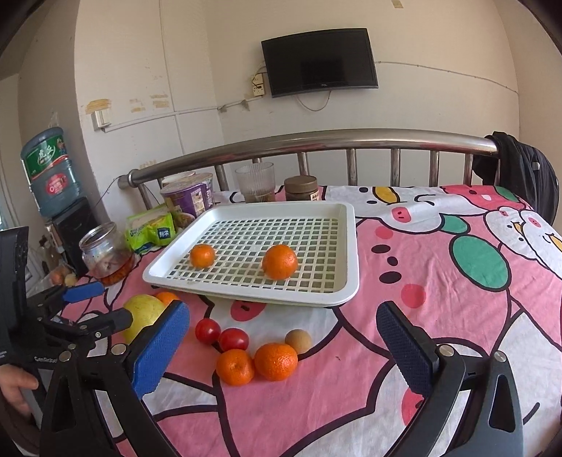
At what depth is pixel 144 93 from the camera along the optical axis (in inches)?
34.74

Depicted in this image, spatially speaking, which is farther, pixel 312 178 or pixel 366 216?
pixel 312 178

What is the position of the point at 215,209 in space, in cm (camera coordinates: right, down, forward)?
(-14.7, -4.3, 49.0)

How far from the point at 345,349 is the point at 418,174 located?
66.37 inches

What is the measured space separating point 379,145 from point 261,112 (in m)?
1.265

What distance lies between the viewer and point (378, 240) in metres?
0.347

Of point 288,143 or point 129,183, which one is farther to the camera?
point 129,183

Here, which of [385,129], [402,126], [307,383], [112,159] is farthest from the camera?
[402,126]

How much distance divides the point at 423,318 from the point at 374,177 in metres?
1.539

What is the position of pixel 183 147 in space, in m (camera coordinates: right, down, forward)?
(-0.617, -0.521, 1.264)

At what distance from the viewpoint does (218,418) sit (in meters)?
0.142

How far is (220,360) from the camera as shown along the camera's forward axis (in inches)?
6.83

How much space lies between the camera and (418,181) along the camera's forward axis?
147.4 cm

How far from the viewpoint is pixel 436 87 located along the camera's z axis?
1083mm

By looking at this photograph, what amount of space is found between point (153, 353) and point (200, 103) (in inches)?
67.81

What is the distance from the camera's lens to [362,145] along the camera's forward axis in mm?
563

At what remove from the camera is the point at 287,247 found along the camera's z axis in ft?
0.924

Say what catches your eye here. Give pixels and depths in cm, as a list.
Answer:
- brown round fruit [297, 341]: 19.5 cm
- white slotted tray [350, 249]: 28.3 cm
- large yellow pomelo [143, 314]: 18.4 cm
